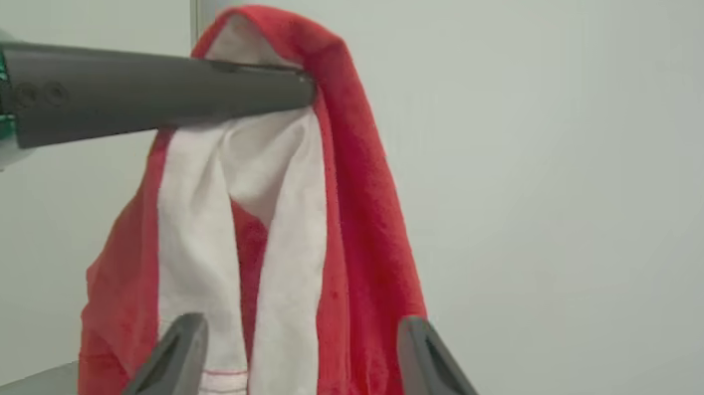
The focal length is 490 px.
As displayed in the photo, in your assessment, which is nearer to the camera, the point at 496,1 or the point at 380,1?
the point at 496,1

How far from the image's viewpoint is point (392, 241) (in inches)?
5.05

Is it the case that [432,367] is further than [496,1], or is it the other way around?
[496,1]

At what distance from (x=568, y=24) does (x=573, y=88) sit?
2.59 inches

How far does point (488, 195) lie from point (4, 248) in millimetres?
661

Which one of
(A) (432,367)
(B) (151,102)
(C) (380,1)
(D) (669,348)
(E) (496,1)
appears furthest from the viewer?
(C) (380,1)

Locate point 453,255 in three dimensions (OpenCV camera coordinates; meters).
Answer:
(0.145, 0.084, 0.713)

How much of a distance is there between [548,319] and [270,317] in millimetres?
588

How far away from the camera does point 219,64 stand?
4.87 inches

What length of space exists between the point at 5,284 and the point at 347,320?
70.8 cm

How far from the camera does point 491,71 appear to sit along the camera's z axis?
648mm

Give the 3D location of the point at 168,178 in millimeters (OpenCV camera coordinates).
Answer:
(-43, -5, 114)

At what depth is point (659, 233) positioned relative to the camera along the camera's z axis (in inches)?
20.67

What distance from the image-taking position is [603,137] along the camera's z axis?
0.560 meters

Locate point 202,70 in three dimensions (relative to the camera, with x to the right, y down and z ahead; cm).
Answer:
(-3.6, -3.0, 12.0)

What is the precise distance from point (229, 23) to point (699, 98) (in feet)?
1.674

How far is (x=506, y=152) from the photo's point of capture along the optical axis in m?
0.642

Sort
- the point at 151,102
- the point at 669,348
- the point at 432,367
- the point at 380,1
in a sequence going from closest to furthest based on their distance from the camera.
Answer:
the point at 432,367
the point at 151,102
the point at 669,348
the point at 380,1

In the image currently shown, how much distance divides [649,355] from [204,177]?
23.06 inches

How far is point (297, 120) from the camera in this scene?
0.130 meters

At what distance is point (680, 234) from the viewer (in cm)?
51.2

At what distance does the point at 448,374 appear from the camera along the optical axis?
3.38 inches

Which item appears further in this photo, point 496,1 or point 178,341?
point 496,1
